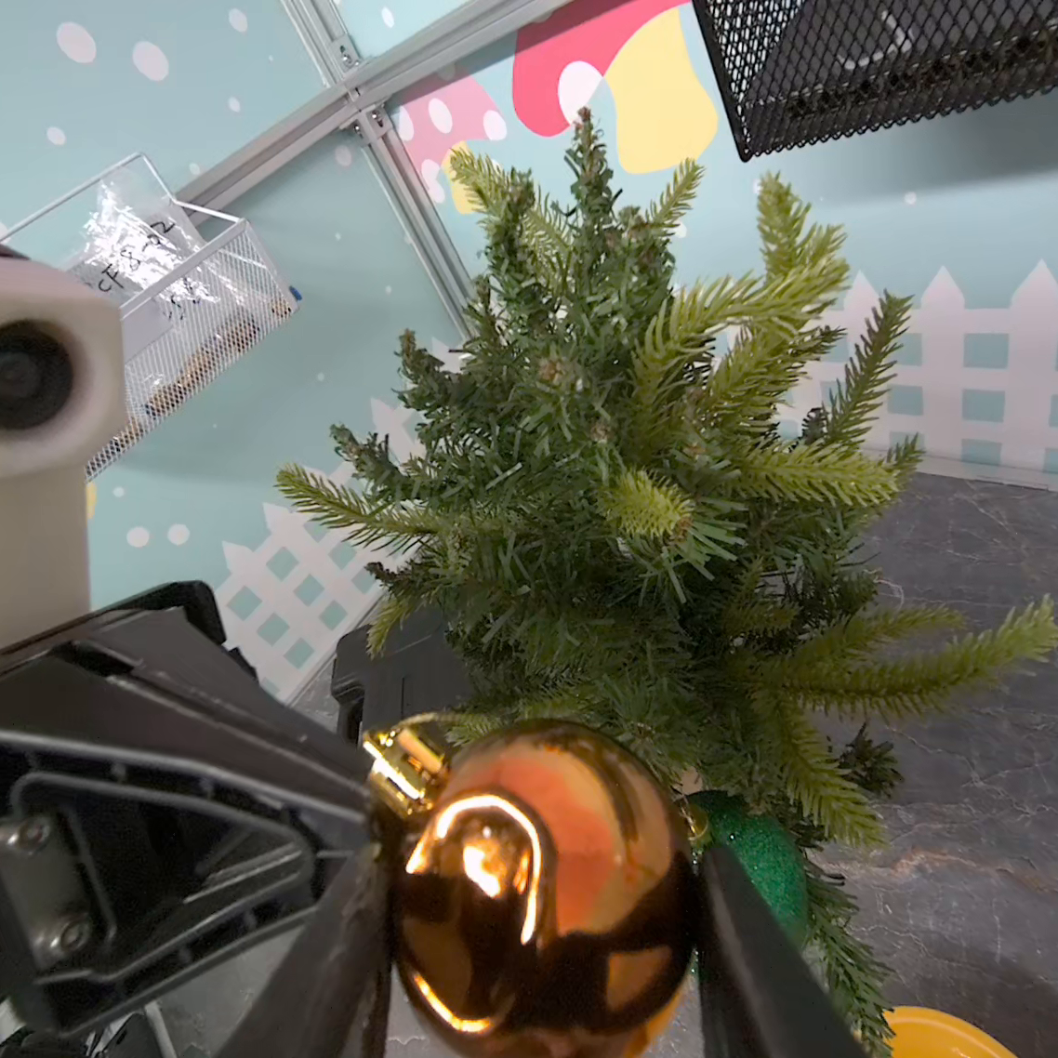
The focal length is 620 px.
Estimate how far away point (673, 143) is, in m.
0.542
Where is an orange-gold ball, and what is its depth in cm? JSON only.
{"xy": [548, 873], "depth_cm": 7.4}
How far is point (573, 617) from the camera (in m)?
0.242
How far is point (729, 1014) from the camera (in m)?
0.069
